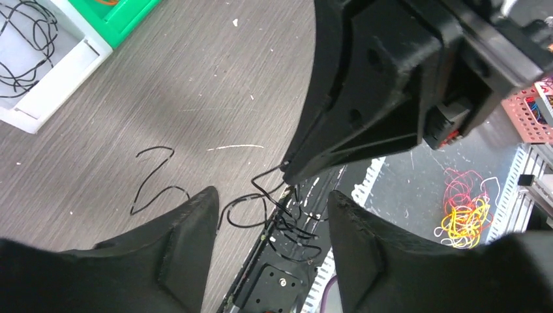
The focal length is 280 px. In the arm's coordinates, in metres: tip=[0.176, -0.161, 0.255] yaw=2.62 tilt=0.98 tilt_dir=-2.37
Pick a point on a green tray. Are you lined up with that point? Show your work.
Green tray: pixel (114, 19)
Going straight down, the gripper lands at: (205, 180)
Offset right in the picture ≈ -0.105 m
Offset up in the picture ≈ 0.171 m
Picture right, in the arm's axes = (cos(yaw), sin(yaw)) = (cos(2.62), sin(2.62)) = (-0.867, 0.498)
Picture up, in the arm's axes = (-sin(yaw), cos(yaw)) = (-0.498, -0.867)
Move = offset right × picture right + offset up × picture up = -0.105 × (-0.867, 0.498) + 0.171 × (-0.498, -0.867) = (0.006, -0.201) m
Goal = tip + move = (0.176, -0.161) + (0.006, -0.201) = (0.182, -0.362) m
Length of the move = √(0.006² + (-0.201)²) = 0.201 m
Lined up (within 0.02 m)? 0.201 ≥ 0.02, so no
